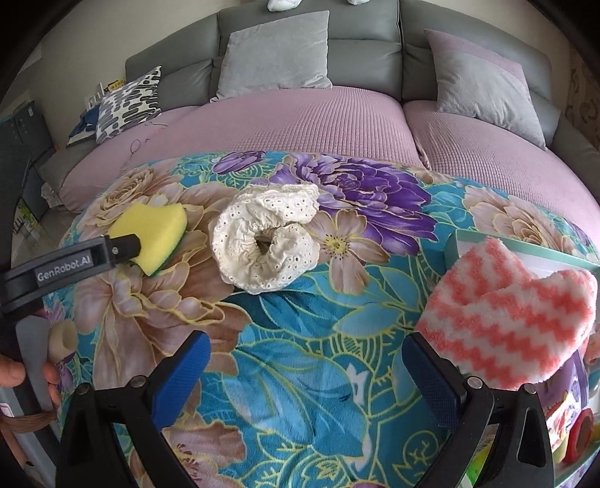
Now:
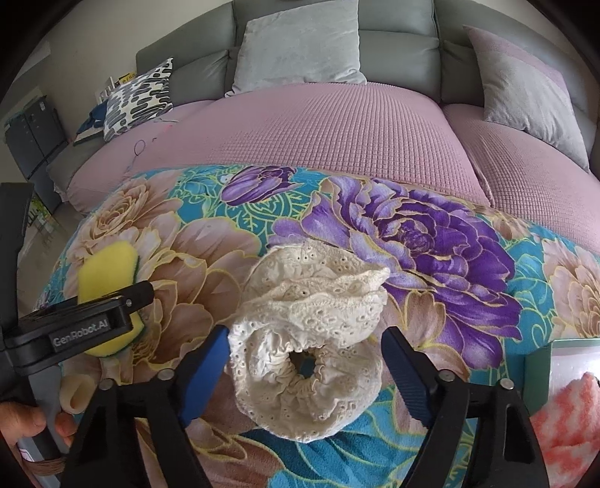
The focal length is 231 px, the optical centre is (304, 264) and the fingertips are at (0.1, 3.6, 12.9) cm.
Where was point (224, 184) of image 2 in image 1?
[214, 163]
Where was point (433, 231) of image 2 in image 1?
[360, 178]
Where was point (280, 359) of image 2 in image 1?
[250, 240]
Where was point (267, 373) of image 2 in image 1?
[242, 252]
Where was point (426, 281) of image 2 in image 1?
[352, 204]
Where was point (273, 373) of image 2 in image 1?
[246, 252]
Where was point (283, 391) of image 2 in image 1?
[253, 263]
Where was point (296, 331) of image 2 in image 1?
[258, 210]
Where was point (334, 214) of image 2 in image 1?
[291, 173]
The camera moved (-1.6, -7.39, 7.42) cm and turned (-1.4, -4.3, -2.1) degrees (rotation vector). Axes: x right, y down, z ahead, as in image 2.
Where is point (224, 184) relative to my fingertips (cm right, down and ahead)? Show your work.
Match in image 1: (214, 163)
Lens distortion: too large to triangulate
Depth ≈ 23.1 cm
Right of the camera ≈ -8.7 cm
Down from the camera ≈ -8.8 cm
From the fingertips = (right, down, depth) - fingertips = (-8.7, -8.8, 23.1) - (0.1, 3.6, 12.9) = (-8.8, -12.4, 10.2) cm
Between the fingers? no
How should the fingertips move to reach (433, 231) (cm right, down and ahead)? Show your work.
Match in image 1: (360, 178)
Lens distortion: too large to triangulate
Depth ≈ 16.2 cm
Right of the camera ≈ 10.3 cm
Down from the camera ≈ -2.6 cm
From the fingertips = (right, down, depth) - fingertips = (10.3, -2.6, 16.2) - (0.1, 3.6, 12.9) = (10.2, -6.2, 3.3) cm
Between the fingers? no
